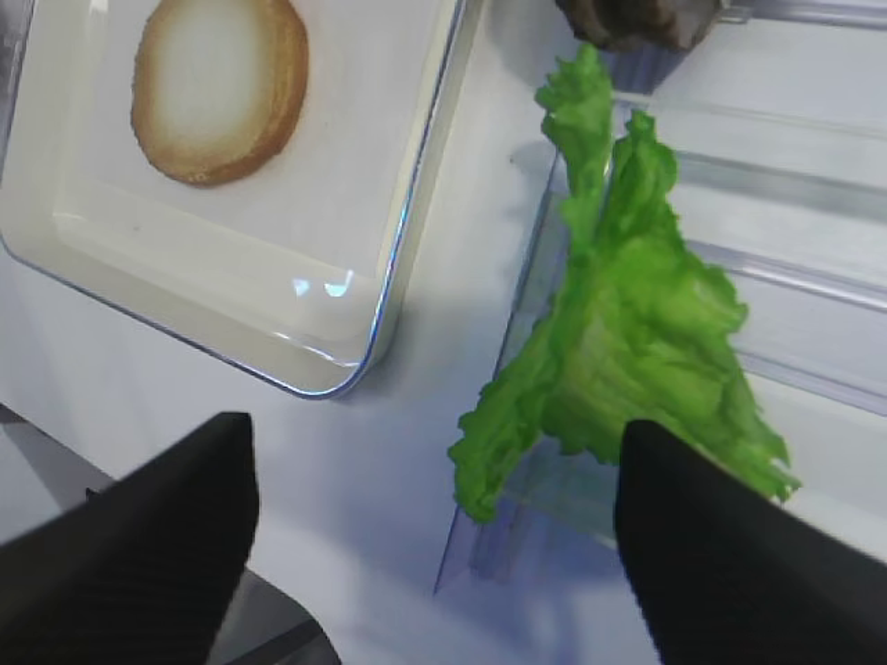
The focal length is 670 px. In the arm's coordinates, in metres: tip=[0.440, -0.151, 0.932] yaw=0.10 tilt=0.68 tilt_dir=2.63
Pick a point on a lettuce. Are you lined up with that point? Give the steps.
Lettuce: at (629, 347)
Spot straight below the gripper: (592, 403)
Gap right in the picture ≈ 0.019 m
Gap up in the picture ≈ 0.017 m
Picture right, in the arm's axes = (cos(yaw), sin(yaw)) = (cos(0.10), sin(0.10)) = (0.995, 0.100)
Picture up, in the arm's axes = (-sin(yaw), cos(yaw)) = (-0.100, 0.995)
Move = gap right × picture right + gap up × picture up = 0.019 × (0.995, 0.100) + 0.017 × (-0.100, 0.995) = (0.017, 0.019) m
New position = tip + move = (0.440, -0.151) + (0.017, 0.019) = (0.457, -0.132) m
Distance to move = √(0.017² + 0.019²) = 0.025 m
Lined up (within 0.02 m)? 0.025 ≥ 0.02, so no
